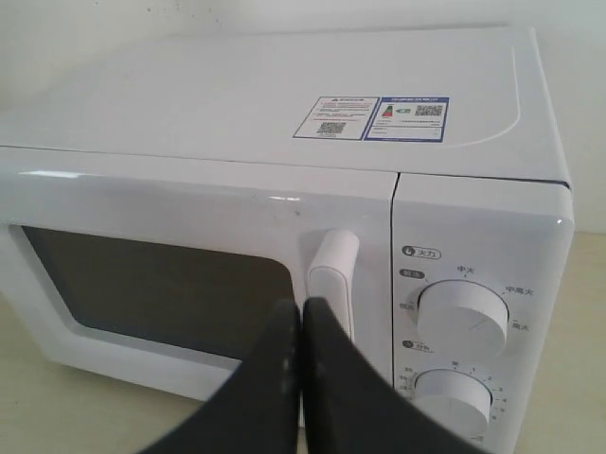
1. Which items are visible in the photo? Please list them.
Microwave oven, handle, two knobs, two stickers, dark gripper
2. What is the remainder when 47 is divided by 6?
5
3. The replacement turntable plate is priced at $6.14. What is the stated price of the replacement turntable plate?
$6.14
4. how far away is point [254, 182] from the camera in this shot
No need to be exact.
272 millimetres
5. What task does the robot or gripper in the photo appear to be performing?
Opening a microwave door
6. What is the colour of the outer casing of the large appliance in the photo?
White
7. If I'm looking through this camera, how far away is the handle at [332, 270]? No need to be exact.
232 millimetres
